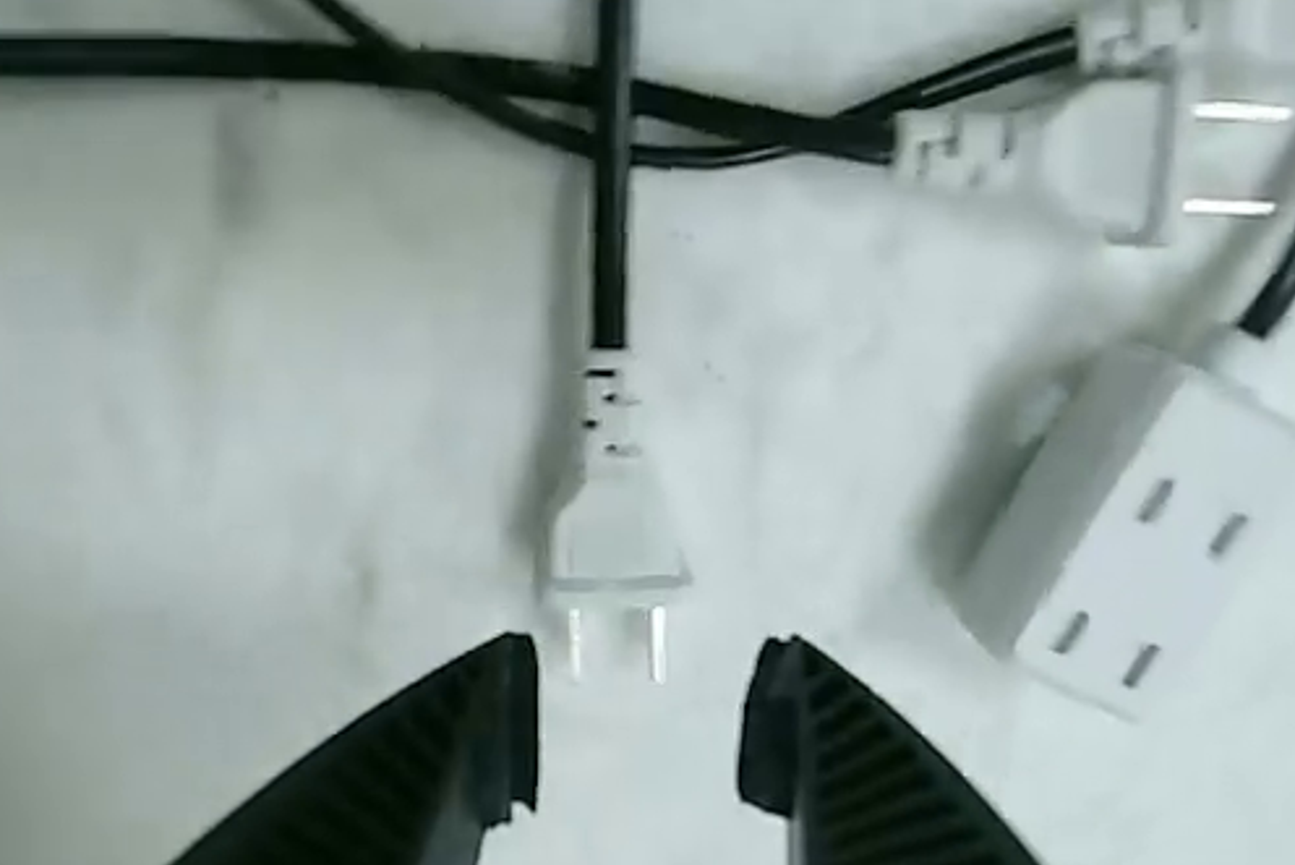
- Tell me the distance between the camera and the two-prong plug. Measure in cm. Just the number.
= 17.7
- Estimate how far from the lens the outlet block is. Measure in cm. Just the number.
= 16.3
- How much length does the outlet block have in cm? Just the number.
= 4.5
